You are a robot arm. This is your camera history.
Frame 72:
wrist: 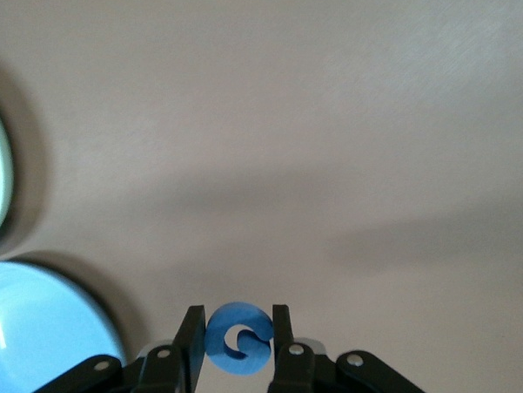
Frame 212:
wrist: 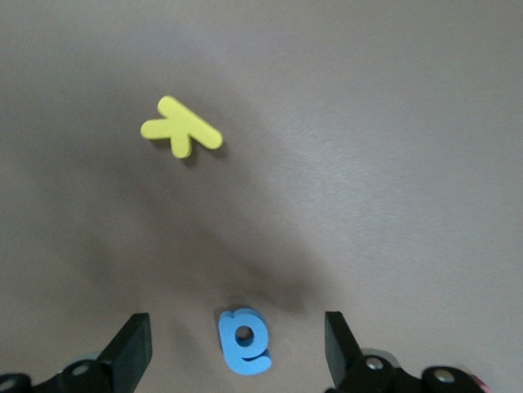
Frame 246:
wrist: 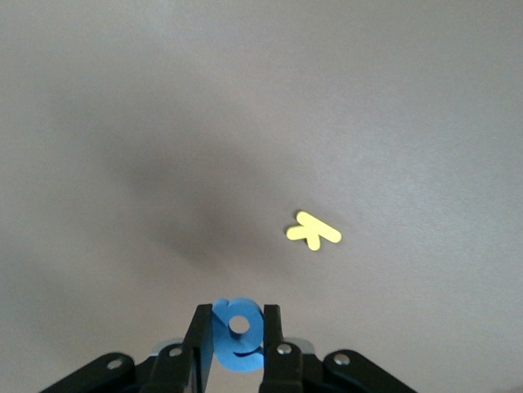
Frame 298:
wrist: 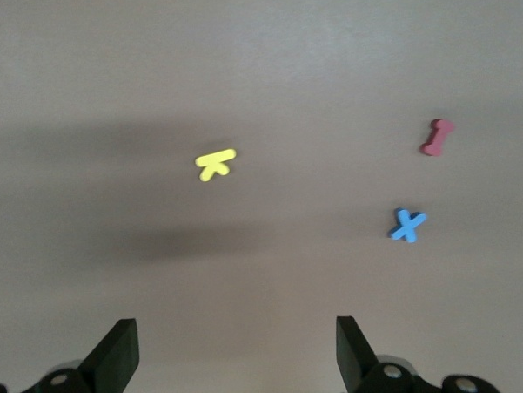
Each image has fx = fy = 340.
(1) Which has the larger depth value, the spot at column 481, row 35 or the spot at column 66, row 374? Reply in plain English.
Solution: When the spot at column 481, row 35 and the spot at column 66, row 374 are compared by camera distance, the farther is the spot at column 481, row 35.
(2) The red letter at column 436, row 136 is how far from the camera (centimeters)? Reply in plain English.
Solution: The z-distance from the camera to the red letter at column 436, row 136 is 30.0 centimeters.
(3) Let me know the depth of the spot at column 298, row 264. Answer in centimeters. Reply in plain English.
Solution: The range from the camera to the spot at column 298, row 264 is 33.4 centimeters.
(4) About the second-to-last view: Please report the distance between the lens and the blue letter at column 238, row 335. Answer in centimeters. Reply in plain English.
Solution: Along the camera's viewing axis, the blue letter at column 238, row 335 is 15.5 centimeters out.
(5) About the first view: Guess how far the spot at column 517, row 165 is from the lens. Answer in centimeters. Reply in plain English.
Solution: The spot at column 517, row 165 sits 22.5 centimeters from the camera.
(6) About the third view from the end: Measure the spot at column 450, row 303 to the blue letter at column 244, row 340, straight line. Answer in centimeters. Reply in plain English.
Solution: Measured point to point, the spot at column 450, row 303 and the blue letter at column 244, row 340 are 11.1 centimeters apart.
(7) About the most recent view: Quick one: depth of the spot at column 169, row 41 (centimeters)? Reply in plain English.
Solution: From the look of it, the spot at column 169, row 41 is 26.3 centimeters from the camera.
